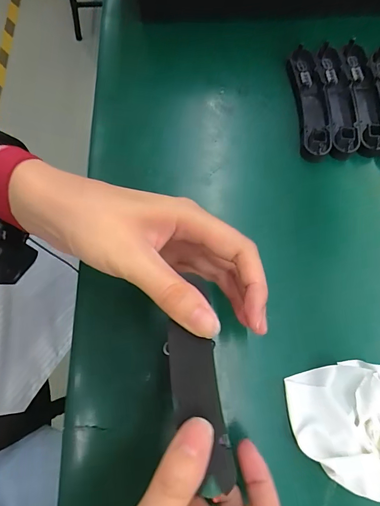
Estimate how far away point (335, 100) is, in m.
0.33
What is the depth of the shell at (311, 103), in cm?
33.5
